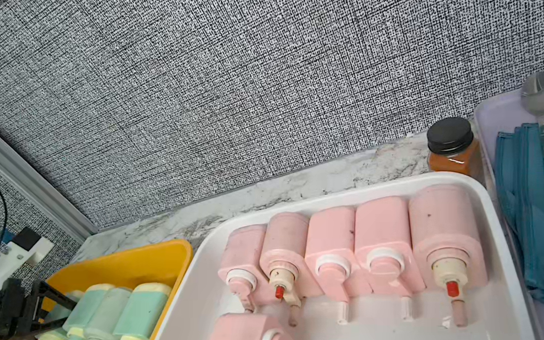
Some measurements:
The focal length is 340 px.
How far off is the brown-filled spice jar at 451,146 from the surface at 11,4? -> Around 73.7 centimeters, point to point.
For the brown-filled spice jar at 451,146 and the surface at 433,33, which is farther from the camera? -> That's the surface at 433,33.
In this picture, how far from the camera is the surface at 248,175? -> Estimated at 72.0 centimeters.
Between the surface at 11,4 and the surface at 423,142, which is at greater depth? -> I think the surface at 11,4.
